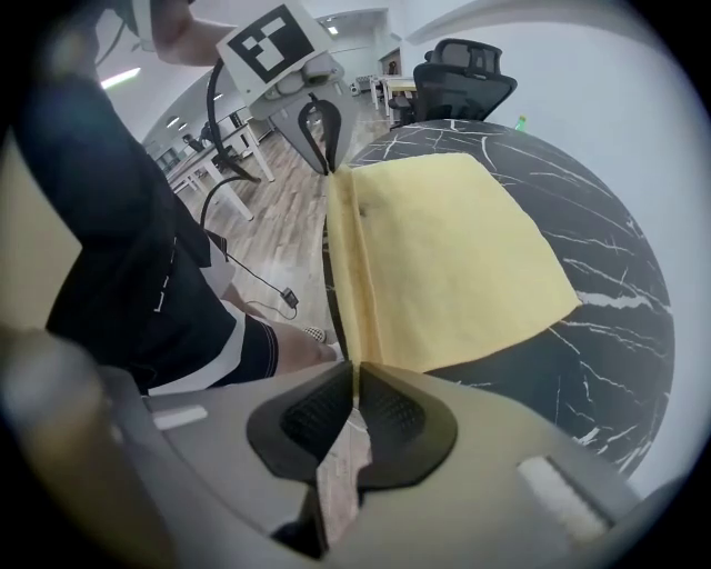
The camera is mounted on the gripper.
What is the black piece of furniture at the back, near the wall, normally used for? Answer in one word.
Sitting
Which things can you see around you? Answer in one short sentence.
I can see a yellow cloth, a round black table, two grippers, a black office chair, a person, some cables and white desks.
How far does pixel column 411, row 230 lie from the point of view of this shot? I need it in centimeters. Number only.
15.8
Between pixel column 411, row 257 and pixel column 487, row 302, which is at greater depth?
pixel column 411, row 257
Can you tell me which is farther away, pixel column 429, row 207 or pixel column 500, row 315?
pixel column 429, row 207
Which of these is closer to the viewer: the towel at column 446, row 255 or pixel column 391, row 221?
towel at column 446, row 255
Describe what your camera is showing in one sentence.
Two grippers are at opposite ends of the folded edge of a yellow cloth on a round black table with white veins, with a person standing on the left in an office-like room.
